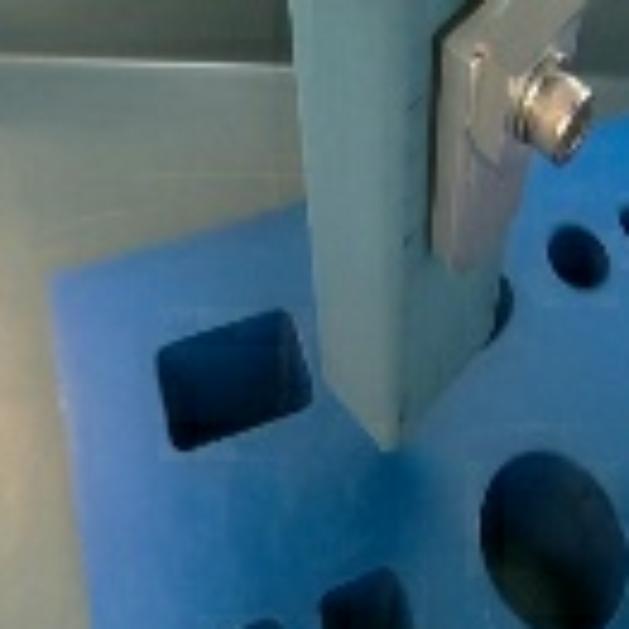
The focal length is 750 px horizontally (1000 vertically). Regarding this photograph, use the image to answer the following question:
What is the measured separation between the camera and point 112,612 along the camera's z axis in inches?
7.69

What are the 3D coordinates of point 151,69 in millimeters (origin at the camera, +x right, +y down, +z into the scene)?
(-76, -87, 360)

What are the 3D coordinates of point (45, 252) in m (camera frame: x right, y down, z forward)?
(-0.107, -0.019, 0.309)

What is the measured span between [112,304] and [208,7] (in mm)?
157

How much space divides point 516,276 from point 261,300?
8.6 centimetres

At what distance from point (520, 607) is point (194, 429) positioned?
120mm

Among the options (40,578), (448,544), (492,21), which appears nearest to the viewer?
(492,21)

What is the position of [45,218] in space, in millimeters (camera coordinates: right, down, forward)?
(-110, -30, 316)

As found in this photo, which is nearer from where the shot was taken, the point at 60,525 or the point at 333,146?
the point at 333,146

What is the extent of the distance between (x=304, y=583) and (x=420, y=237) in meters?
0.088

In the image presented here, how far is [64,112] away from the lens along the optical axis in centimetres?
34.3

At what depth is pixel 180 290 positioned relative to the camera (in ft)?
0.792

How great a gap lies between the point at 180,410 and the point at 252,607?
0.231 feet

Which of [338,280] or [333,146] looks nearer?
[333,146]

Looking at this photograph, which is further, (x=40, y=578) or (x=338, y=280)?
(x=40, y=578)

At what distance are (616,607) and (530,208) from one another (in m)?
0.109

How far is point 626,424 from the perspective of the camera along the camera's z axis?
0.744 feet

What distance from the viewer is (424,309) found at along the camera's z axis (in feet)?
0.536

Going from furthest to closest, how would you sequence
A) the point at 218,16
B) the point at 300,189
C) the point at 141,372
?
the point at 218,16, the point at 300,189, the point at 141,372

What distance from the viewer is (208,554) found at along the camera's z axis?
20.3 cm

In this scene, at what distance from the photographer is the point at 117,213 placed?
0.319 meters

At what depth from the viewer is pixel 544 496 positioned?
0.233 metres

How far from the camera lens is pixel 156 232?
315 millimetres
